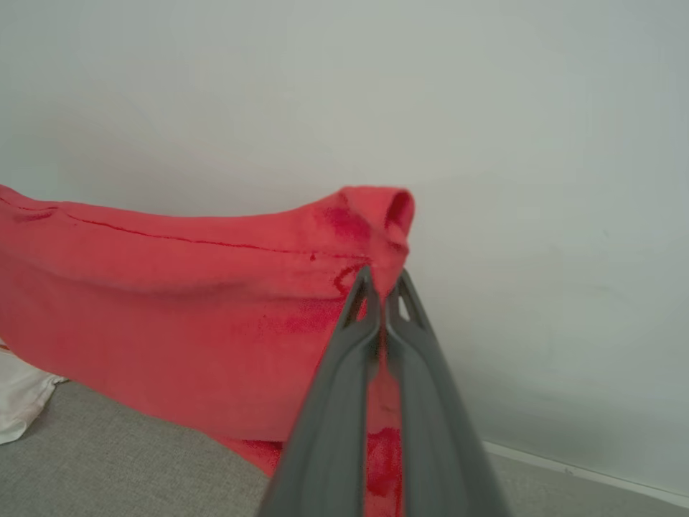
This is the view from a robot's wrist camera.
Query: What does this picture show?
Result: A gripper holds up a piece of red fabric in front of a plain, pale wall.
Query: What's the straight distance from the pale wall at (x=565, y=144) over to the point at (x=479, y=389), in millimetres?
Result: Estimated: 289 mm.
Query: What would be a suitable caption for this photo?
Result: Red cloth held in a gripper's jaws.
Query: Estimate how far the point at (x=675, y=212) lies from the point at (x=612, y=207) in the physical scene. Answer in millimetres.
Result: The distance is about 41 mm.
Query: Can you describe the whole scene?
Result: Dark gripper jaws reach up from the bottom of the view and pinch a red cloth, which stretches off to the left and hangs down. Behind it is a plain pale wall above a grey surface. A bit of white material lies at the left edge.
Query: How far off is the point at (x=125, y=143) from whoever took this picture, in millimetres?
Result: Approximately 302 mm.
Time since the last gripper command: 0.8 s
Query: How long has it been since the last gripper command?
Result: It has been 0.8 s since the last gripper command.
